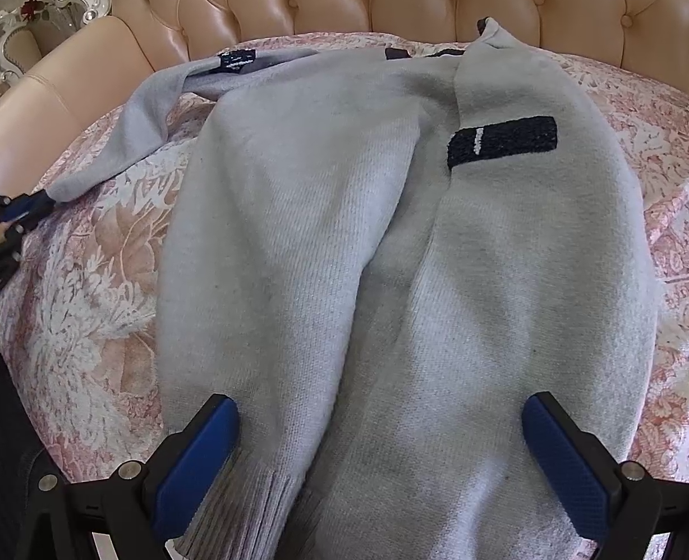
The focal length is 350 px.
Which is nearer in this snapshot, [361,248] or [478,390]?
[478,390]

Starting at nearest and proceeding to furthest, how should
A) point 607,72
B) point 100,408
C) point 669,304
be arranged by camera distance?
point 669,304 < point 100,408 < point 607,72

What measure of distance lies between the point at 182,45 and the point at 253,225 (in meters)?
0.583

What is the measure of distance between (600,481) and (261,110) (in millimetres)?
280

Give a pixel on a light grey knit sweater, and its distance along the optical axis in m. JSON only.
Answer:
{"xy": [399, 269], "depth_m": 0.146}

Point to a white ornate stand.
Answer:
(19, 38)

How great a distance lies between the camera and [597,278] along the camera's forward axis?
0.104m

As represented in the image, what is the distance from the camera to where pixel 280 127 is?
212 millimetres

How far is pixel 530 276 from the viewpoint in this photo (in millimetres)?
121

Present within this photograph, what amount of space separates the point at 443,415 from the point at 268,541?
75 millimetres

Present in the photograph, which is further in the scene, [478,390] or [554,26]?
[554,26]

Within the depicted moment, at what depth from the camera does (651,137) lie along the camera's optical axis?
0.176 metres

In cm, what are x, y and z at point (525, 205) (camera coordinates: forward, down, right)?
(13.7, -3.5, 8.0)

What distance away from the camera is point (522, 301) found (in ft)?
0.386

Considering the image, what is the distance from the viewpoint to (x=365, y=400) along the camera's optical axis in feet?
0.398

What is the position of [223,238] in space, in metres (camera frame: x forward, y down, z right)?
(0.170, -0.021, -0.063)

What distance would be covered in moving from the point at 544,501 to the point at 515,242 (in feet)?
0.328

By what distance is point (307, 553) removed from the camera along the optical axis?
9.8 cm

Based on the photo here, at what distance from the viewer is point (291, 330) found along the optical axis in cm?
12.3
